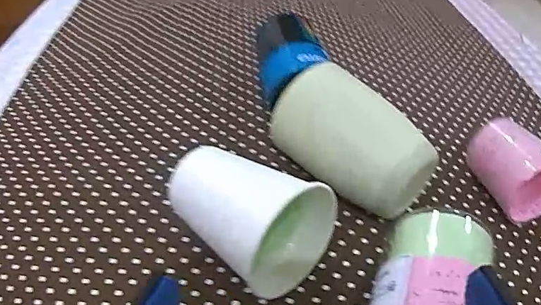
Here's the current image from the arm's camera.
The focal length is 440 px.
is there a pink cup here yes
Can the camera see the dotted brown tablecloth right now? yes
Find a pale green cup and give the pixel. (352, 147)
